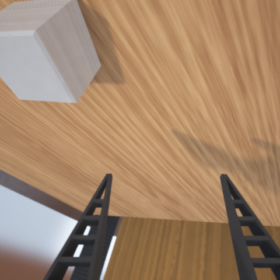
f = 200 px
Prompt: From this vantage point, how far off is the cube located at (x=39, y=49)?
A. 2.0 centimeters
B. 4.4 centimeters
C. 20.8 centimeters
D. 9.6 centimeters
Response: D

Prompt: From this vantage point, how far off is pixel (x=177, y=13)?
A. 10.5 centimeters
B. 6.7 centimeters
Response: A

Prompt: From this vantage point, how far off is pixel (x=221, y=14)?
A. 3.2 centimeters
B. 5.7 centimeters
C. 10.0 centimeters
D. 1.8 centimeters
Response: C

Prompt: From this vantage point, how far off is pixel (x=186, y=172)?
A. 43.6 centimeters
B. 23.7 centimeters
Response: B

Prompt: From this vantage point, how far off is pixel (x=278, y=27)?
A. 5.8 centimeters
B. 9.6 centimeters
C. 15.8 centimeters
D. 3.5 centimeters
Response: B

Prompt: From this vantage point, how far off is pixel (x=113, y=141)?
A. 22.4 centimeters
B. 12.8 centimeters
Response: A

